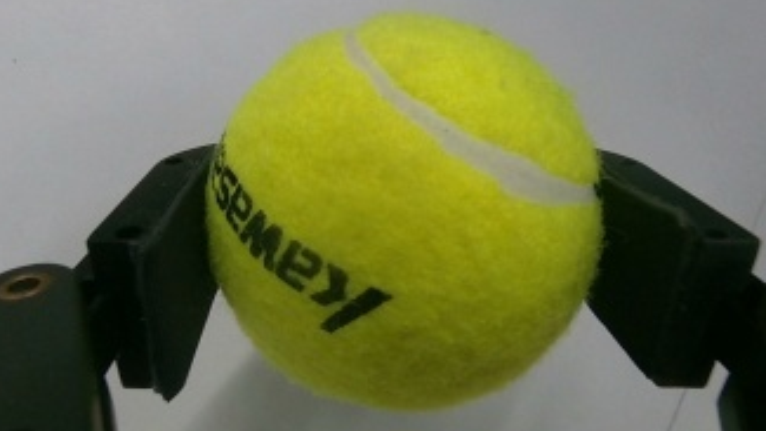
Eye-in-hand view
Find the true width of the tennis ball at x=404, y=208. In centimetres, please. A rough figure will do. 6 centimetres
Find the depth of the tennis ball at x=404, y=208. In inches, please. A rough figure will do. 3 inches
